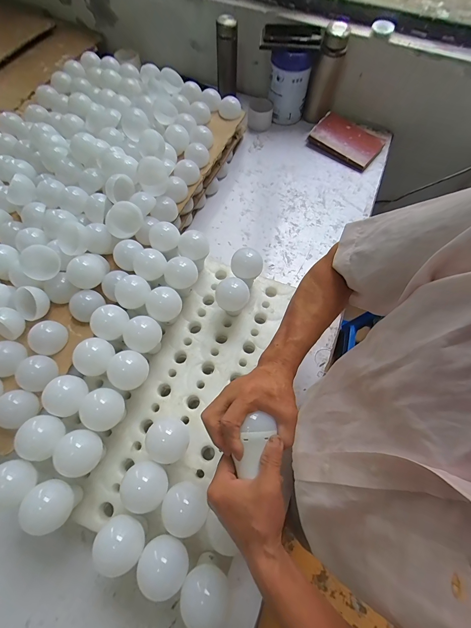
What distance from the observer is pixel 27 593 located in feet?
1.587

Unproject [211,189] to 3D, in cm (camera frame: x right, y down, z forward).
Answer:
(-6.9, -35.9, 83.9)

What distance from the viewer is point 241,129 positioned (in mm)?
908

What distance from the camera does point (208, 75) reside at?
1.078 metres

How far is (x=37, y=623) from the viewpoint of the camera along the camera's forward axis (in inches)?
18.49

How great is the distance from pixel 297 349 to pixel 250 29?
1040mm

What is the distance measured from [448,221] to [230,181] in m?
0.722

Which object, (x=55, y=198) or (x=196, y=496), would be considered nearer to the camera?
(x=196, y=496)

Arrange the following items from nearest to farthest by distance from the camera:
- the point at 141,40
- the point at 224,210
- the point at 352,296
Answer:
the point at 352,296 < the point at 224,210 < the point at 141,40

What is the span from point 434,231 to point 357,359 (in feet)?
0.544

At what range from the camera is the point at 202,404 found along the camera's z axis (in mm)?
549

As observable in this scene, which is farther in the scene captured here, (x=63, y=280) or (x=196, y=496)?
(x=63, y=280)

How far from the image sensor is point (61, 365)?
0.547 meters

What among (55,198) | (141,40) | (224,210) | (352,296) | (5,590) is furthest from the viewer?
(141,40)

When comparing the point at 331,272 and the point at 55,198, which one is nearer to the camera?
the point at 331,272

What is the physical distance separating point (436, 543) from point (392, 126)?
4.766 ft

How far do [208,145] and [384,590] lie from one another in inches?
35.39

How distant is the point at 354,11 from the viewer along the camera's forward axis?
0.808 m

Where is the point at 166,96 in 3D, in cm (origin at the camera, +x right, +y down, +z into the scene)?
(-19.2, -60.1, 80.3)

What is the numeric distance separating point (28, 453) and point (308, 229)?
2.565ft

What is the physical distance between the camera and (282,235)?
0.801 meters

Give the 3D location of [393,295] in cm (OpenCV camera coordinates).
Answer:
(17.4, -2.1, 32.0)

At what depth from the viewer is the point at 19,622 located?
47.1cm
